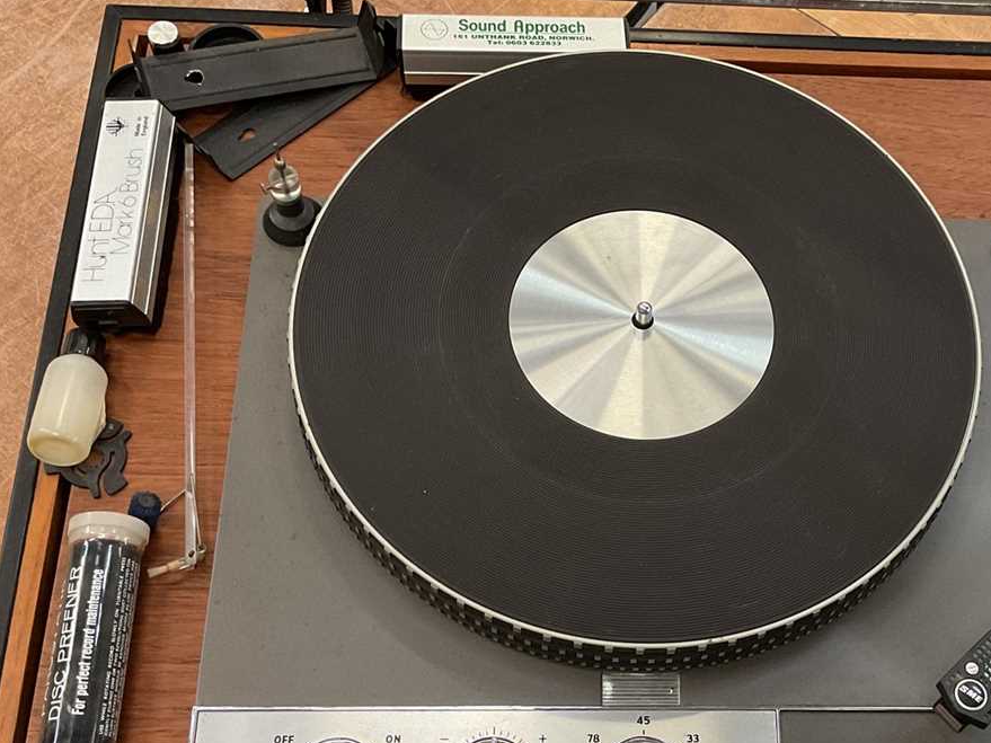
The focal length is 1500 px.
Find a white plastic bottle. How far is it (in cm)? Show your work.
Location: (69, 403)
Endpoints: (54, 463), (86, 332)
Span in pixels = √((86 − 54)² + (463 − 332)²) = 135 px
Physical span ≈ 6.0 cm
Depth = focal length × physical span / span in pixels = 1500 × 6.0 / 135 = 66.7 cm
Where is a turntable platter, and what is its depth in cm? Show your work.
Location: (634, 355)
Endpoints: (294, 310), (974, 406)
Span in pixels = √((974 − 294)² + (406 − 310)²) = 687 px
Physical span ≈ 30.3 cm
Depth = focal length × physical span / span in pixels = 1500 × 30.3 / 687 = 66.2 cm
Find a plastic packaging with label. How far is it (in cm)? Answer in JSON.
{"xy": [88, 659], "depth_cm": 61.9}
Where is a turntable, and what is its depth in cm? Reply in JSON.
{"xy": [695, 554], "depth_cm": 62.1}
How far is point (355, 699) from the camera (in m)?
0.627
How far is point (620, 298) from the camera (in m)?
0.680
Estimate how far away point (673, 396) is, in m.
0.658
